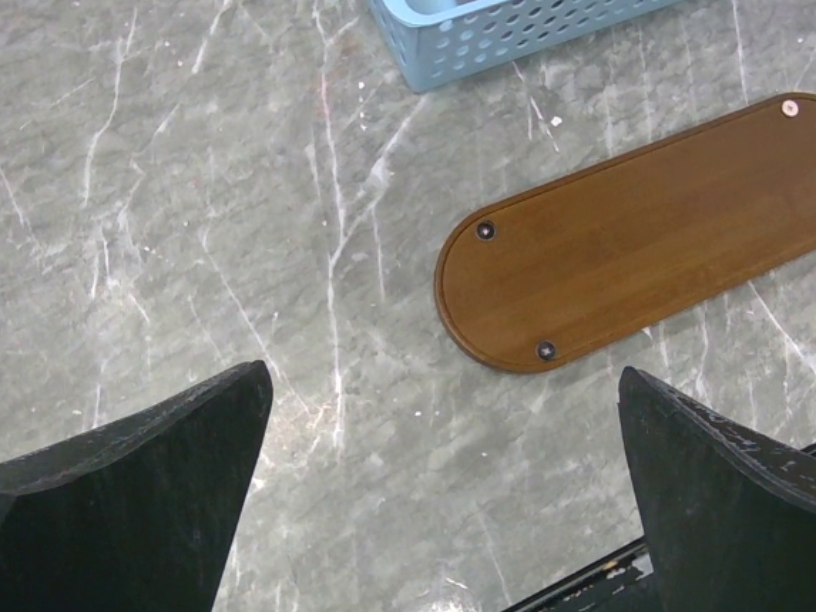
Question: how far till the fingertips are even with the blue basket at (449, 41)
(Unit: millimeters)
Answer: About 252 mm.

